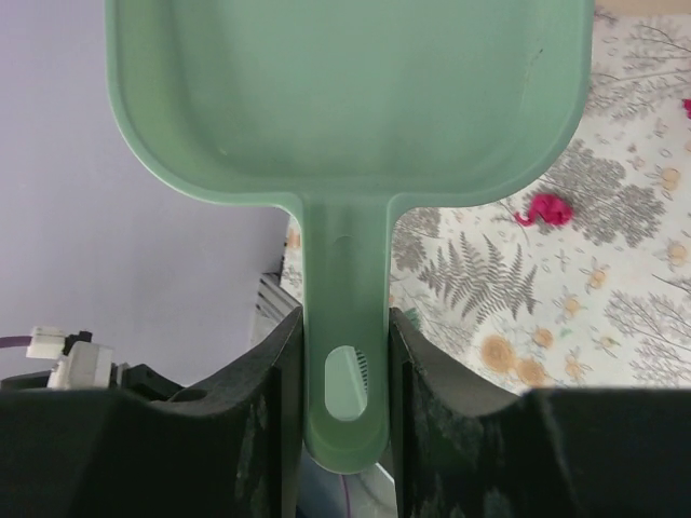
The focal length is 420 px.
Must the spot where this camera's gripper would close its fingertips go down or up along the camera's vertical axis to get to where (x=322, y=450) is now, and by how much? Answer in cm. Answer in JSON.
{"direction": "down", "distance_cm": 3.5}

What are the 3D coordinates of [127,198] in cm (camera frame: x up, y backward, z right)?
(10.6, -68.0, -35.9)

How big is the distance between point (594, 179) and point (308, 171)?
0.329 meters

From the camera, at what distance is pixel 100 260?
0.692 metres

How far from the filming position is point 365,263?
0.122 m

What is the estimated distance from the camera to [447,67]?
0.446ft

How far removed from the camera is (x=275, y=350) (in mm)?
102

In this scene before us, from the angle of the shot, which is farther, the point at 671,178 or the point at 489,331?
the point at 489,331

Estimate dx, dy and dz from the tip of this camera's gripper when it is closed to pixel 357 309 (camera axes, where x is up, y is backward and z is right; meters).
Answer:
(0.006, 0.025, 0.004)

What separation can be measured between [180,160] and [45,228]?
646 mm

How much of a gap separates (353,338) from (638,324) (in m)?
0.326

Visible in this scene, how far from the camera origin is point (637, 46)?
343 millimetres

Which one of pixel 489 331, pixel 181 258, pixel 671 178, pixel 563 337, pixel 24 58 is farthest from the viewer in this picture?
pixel 181 258

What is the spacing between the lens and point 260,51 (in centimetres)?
13.6

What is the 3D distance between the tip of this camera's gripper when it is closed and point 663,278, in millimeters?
311

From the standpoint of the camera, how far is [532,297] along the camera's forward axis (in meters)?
0.419

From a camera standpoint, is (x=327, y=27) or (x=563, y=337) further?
(x=563, y=337)

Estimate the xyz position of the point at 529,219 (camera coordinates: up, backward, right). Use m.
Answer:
(0.043, -0.410, 0.175)

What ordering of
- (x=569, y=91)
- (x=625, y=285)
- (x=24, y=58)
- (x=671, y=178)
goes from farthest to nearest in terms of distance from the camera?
(x=24, y=58) → (x=625, y=285) → (x=671, y=178) → (x=569, y=91)

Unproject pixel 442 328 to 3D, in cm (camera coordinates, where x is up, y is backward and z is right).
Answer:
(-7.9, -51.1, 11.1)

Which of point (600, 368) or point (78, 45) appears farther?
point (78, 45)

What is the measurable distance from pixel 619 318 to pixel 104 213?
70.6cm

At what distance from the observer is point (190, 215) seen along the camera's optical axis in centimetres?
75.0

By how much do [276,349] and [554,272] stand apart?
36.7 centimetres

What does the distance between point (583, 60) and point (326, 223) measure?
85mm

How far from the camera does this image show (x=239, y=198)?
0.388ft

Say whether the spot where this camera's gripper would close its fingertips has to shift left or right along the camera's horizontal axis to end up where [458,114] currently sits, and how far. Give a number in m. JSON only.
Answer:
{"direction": "right", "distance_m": 0.037}
